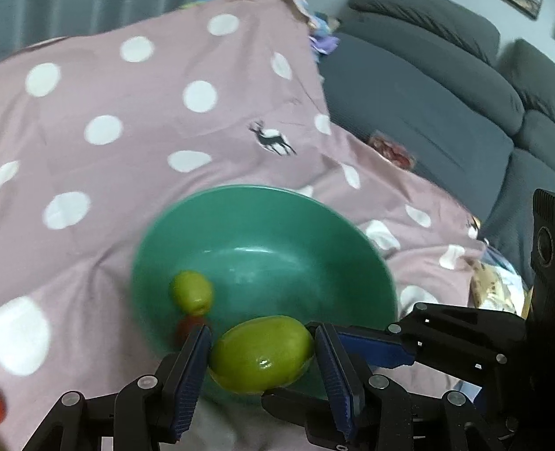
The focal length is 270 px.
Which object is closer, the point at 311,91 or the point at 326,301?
the point at 326,301

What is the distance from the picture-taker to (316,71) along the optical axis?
0.602 m

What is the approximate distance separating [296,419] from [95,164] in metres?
0.423

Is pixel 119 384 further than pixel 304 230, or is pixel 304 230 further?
pixel 304 230

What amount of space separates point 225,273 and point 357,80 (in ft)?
2.182

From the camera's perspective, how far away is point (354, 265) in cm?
26.0

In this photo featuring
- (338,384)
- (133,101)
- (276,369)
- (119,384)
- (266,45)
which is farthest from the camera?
(266,45)

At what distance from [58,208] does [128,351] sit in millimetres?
233

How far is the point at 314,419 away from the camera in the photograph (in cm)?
8.3

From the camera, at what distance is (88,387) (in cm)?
14.9

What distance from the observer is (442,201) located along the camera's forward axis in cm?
57.0

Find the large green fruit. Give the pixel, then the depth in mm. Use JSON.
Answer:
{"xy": [261, 358], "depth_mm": 99}

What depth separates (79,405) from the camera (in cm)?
5.1

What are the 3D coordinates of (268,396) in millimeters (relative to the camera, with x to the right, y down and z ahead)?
(-3, 67, 92)

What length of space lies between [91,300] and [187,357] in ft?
0.537

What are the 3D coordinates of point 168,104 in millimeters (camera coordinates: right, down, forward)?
(-209, -245, 470)

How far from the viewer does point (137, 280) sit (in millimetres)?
166

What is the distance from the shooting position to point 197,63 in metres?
0.482
